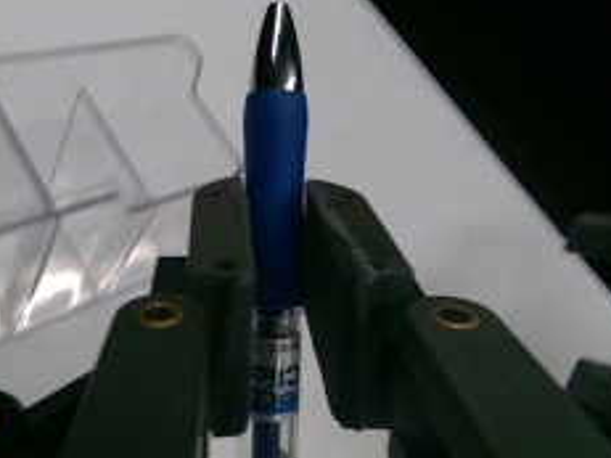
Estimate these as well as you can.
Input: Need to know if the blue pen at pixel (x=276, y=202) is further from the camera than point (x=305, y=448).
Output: no
